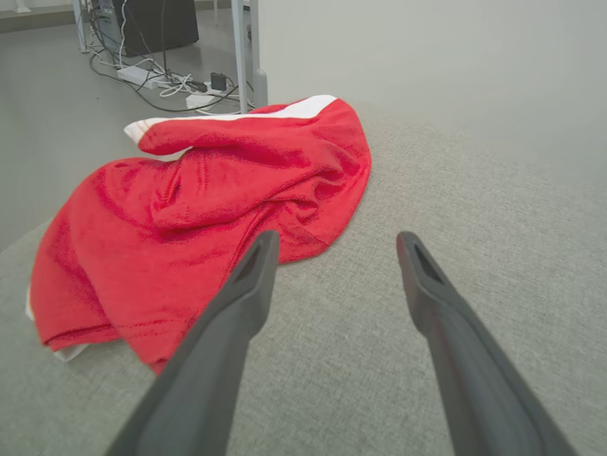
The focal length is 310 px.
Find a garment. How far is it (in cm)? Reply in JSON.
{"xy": [198, 215], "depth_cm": 18.4}
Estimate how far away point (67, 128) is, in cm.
111.0
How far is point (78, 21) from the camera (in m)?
1.645
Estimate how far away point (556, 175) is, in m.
0.322
